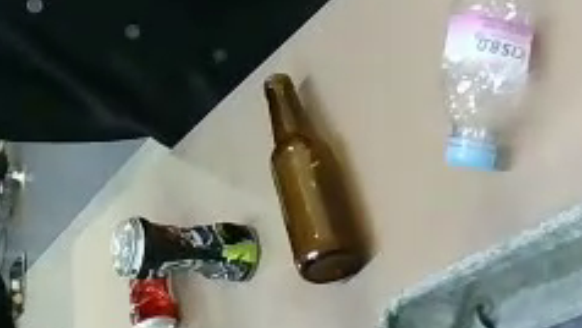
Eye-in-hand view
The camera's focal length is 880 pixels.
- Which side of the photo is the red can seen at x=152, y=307 not on, right or left?
= right
- Would the red can seen at x=152, y=307 have a smaller row number than the brown bottle seen at x=316, y=209 in an image array where row 0 is the top?
= no
- In the camera view, does sliding the brown bottle seen at x=316, y=209 toward the dark can seen at x=169, y=246 mean moving it right or left?
= left
- Which of the red can seen at x=152, y=307 or the brown bottle seen at x=316, y=209 sits with a smaller gap to the image's upper border?
= the brown bottle
- If a gripper meant to grasp the rightmost of the dark can seen at x=169, y=246 or the brown bottle seen at x=316, y=209 in the image slipped onto the other one, which did it end up grasping?
= the dark can
